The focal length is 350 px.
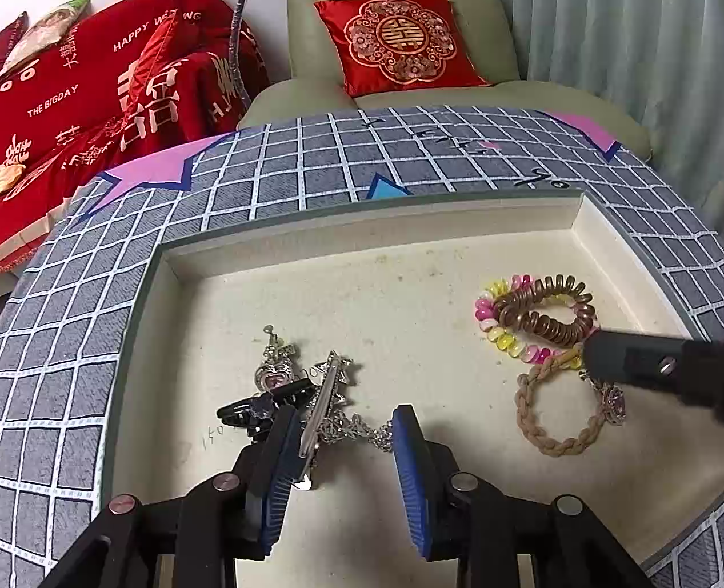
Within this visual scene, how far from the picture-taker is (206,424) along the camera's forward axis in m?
0.143

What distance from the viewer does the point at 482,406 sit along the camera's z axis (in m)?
0.145

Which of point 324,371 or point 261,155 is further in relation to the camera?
point 261,155

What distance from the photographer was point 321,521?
11.5 centimetres

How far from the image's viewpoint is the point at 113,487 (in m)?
0.096

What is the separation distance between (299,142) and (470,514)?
36.6cm

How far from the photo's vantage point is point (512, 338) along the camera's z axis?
6.22 inches

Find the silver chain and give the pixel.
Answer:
(343,426)

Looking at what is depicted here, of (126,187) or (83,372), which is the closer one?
(83,372)

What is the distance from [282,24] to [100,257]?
1.419 metres

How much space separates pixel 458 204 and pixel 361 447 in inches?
5.92

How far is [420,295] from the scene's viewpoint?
19.1 centimetres

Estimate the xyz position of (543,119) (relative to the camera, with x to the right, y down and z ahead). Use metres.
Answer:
(0.260, -0.254, 0.413)

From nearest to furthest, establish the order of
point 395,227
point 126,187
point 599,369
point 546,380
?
point 599,369 < point 546,380 < point 395,227 < point 126,187

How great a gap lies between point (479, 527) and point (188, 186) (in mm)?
349

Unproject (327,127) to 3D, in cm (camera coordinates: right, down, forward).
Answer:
(-3.8, -19.4, 37.6)

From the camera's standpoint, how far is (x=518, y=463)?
12.6 centimetres

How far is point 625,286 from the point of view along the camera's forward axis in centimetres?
18.4
